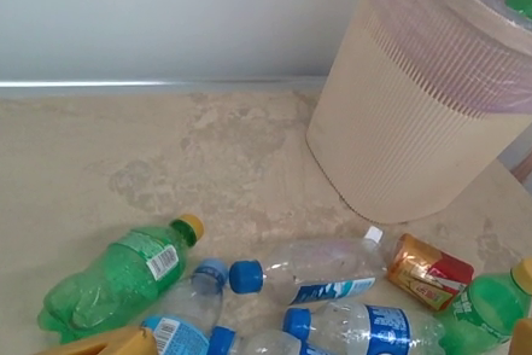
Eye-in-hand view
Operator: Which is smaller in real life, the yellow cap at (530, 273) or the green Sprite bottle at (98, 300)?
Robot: The yellow cap
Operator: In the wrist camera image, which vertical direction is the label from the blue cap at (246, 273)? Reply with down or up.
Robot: Down
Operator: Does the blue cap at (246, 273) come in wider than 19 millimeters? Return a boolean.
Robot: True
